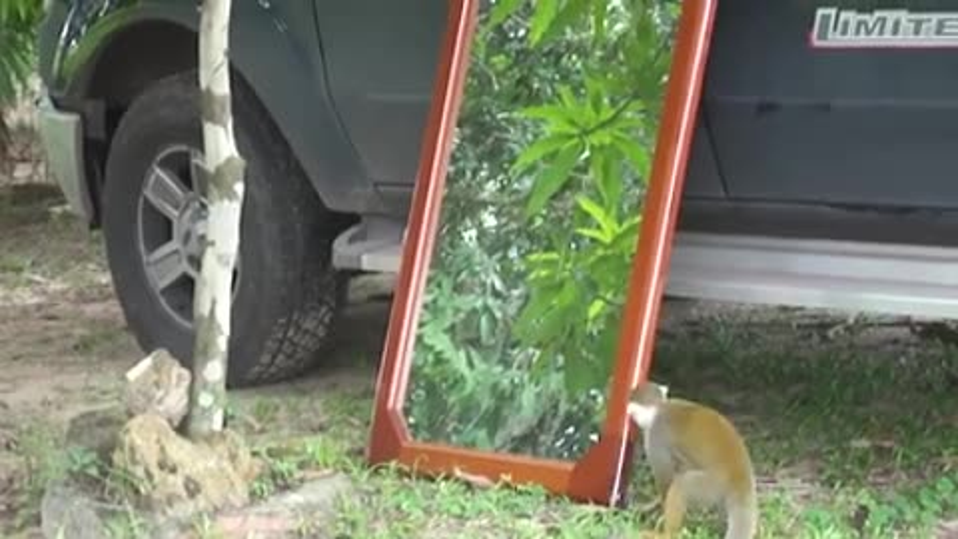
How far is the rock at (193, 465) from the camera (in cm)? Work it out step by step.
Opposite edges: (112, 464), (258, 464)
Real span: about 30.3 cm
Span in pixels = 258 - 112 = 146 px
Focal length: about 1900 px
Distance from the camera = focal length * real span / span in pixels = 1900 * 30.3 / 146 = 394.3 cm
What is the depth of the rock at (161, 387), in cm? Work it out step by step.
Opposite edges: (166, 349), (167, 420)
Real span: about 15.2 cm
Span in pixels = sqrt((167 - 166)^2 + (420 - 349)^2) = 71 px
Distance from the camera = focal length * real span / span in pixels = 1900 * 15.2 / 71 = 406.8 cm
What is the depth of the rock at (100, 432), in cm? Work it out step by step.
Opposite edges: (122, 405), (100, 458)
Real span: about 12.5 cm
Span in pixels = sqrt((122 - 100)^2 + (458 - 405)^2) = 57 px
Distance from the camera = focal length * real span / span in pixels = 1900 * 12.5 / 57 = 416.7 cm
